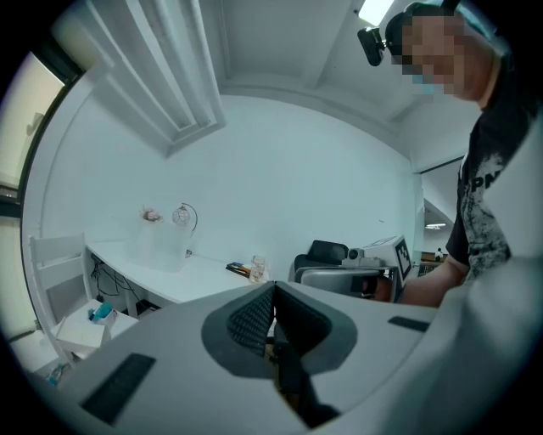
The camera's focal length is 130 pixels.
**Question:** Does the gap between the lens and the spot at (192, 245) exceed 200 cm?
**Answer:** no

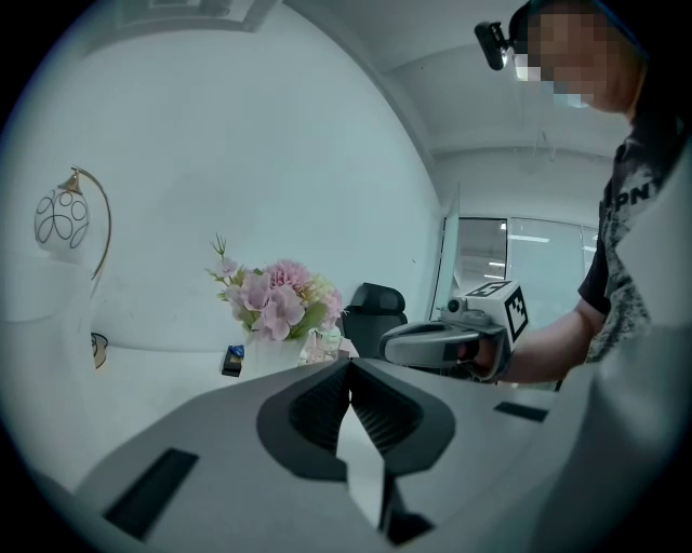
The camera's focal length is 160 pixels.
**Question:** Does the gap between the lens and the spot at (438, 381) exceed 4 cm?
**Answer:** yes

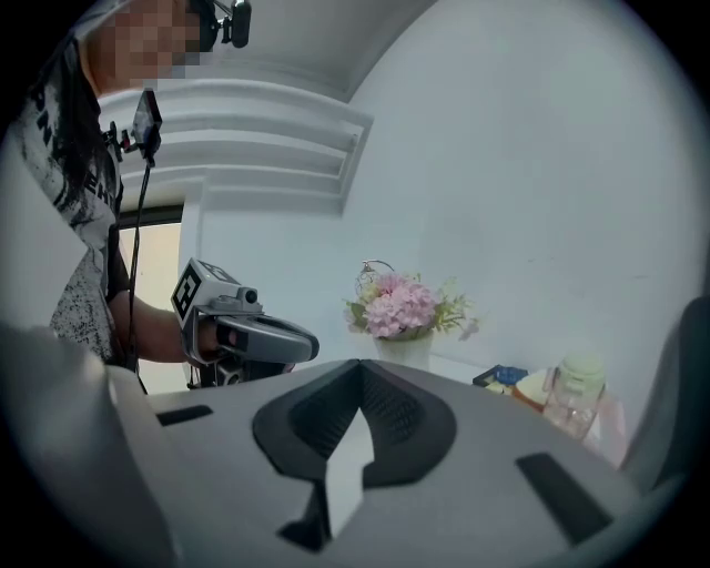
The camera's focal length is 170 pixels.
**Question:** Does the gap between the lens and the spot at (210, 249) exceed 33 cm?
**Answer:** yes

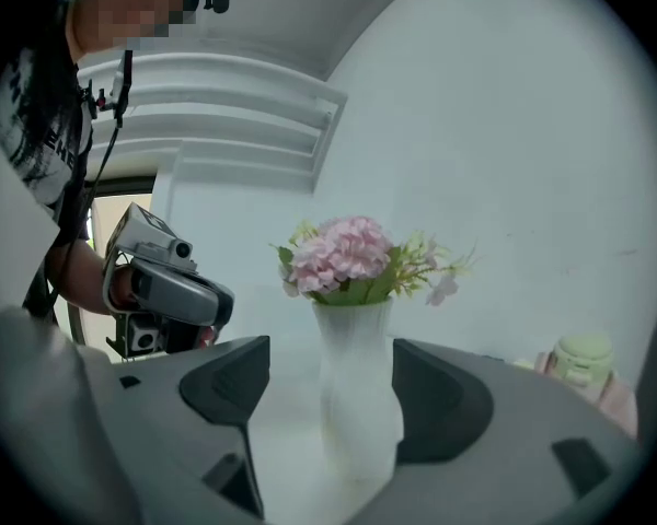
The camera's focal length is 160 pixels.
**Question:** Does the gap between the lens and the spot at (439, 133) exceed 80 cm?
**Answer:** no

